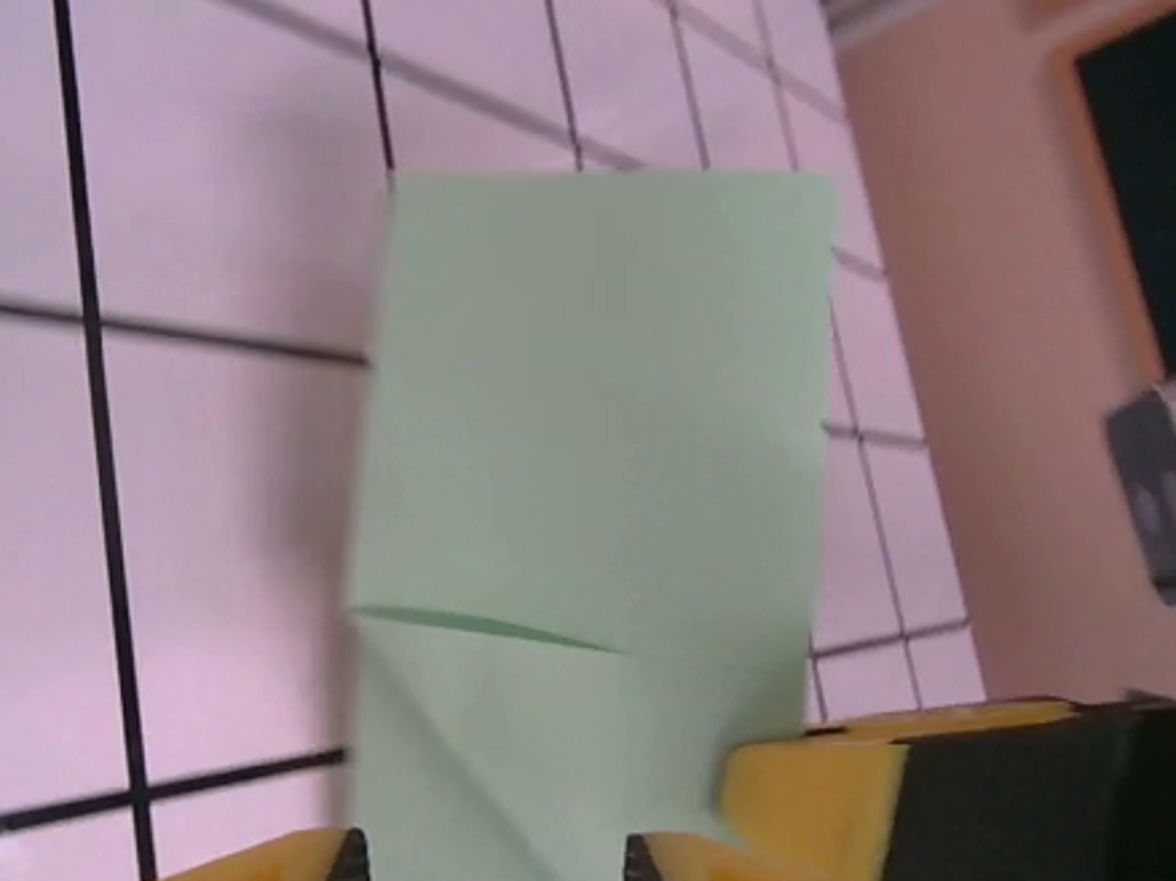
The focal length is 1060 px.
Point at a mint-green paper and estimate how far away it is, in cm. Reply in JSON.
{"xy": [585, 561], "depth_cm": 21.8}
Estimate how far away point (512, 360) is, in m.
0.223
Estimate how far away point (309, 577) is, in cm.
25.4
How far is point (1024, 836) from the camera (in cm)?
16.9
